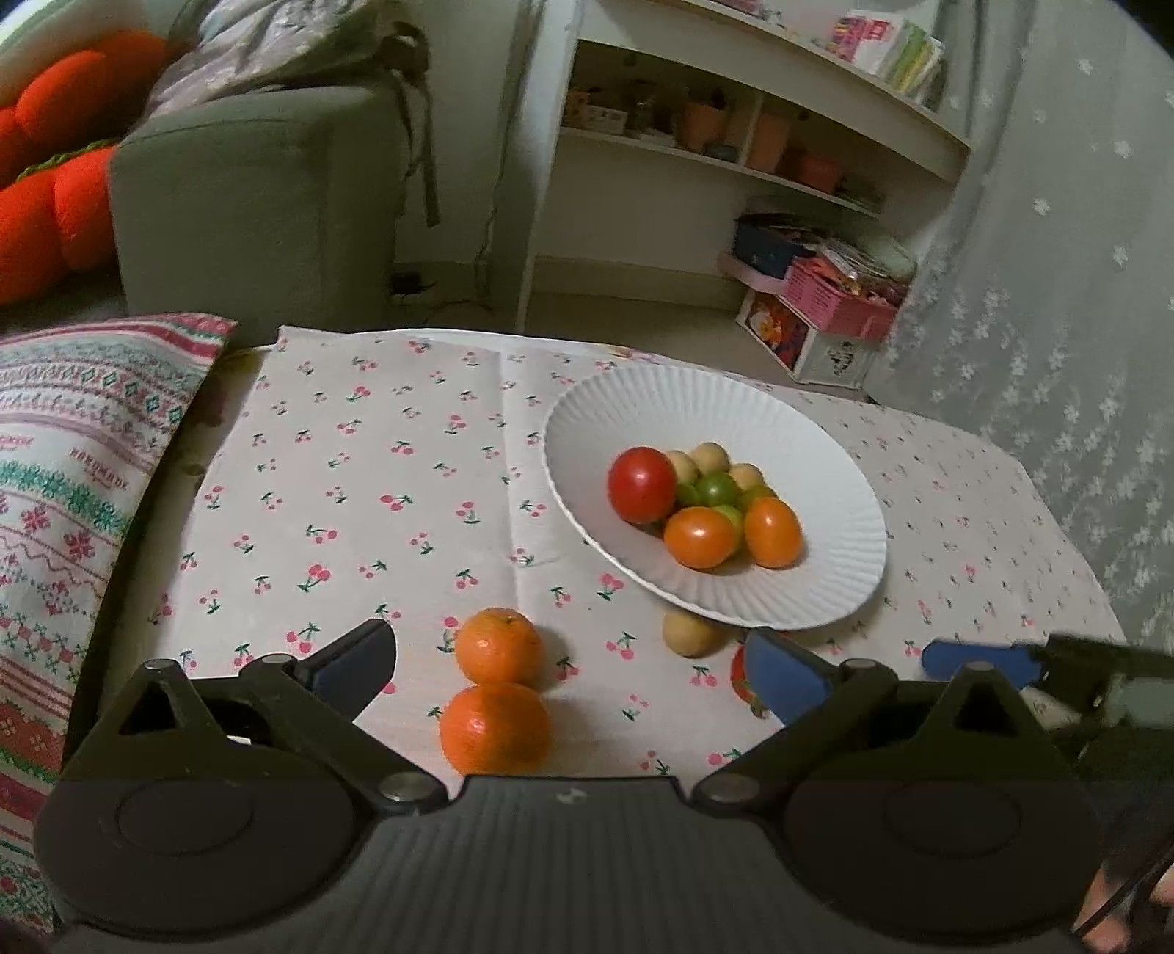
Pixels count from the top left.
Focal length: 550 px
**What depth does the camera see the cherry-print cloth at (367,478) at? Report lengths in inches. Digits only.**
12.0

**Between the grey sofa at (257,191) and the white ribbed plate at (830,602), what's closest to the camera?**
white ribbed plate

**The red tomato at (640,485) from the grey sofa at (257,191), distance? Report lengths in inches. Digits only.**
13.0

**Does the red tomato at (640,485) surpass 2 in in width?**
No

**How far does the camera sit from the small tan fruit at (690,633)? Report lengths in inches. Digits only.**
9.8

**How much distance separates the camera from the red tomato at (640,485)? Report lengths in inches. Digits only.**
10.4

